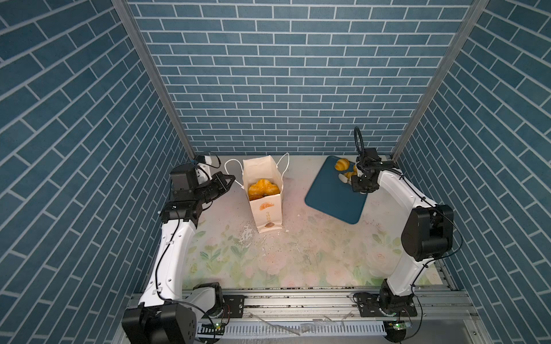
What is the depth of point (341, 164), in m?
1.15
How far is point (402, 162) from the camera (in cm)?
122.4
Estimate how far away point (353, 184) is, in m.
0.86
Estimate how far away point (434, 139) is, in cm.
95.7
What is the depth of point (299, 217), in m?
0.99
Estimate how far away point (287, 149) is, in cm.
125.9
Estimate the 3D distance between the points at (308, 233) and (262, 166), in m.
0.36
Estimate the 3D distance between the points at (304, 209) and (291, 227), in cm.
11.8
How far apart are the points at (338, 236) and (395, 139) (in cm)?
66.5
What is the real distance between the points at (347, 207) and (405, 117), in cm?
56.1
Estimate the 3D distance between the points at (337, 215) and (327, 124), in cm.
47.2
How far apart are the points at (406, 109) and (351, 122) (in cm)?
26.6
